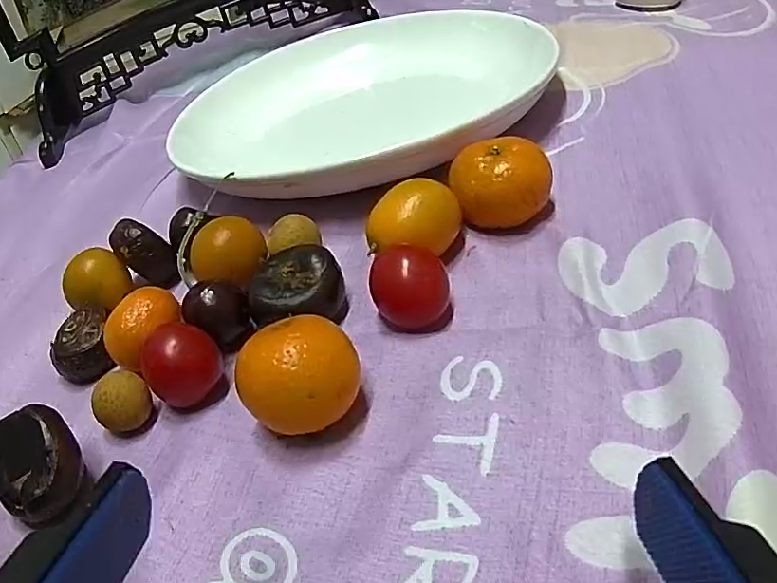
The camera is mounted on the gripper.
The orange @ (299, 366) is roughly 0.040 m across.
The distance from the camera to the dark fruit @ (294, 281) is 0.228 m.
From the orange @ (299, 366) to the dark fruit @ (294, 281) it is 0.060 m.
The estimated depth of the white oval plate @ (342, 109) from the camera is 0.392 m.
